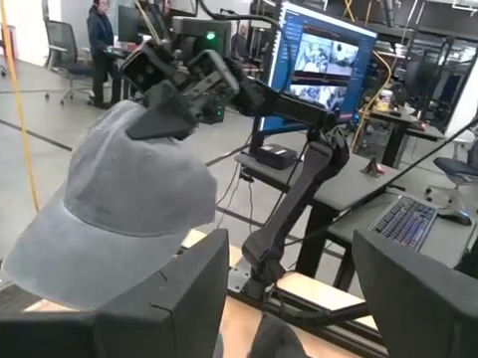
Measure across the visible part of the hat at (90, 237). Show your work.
True span ≈ 17.9 cm
Endpoints: (36, 295), (179, 145)
Span in the image = √((179 - 36)² + (295 - 145)²) = 207 px
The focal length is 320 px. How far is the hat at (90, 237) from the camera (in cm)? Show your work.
Depth = focal length × true span / span in the image = 320 × 17.9 / 207 = 27.7 cm
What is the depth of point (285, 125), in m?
1.14
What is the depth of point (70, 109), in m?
4.55
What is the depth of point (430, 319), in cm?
6.5
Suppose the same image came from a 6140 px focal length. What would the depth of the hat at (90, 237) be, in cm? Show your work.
Depth = focal length × true span / span in the image = 6140 × 17.9 / 207 = 530.9 cm
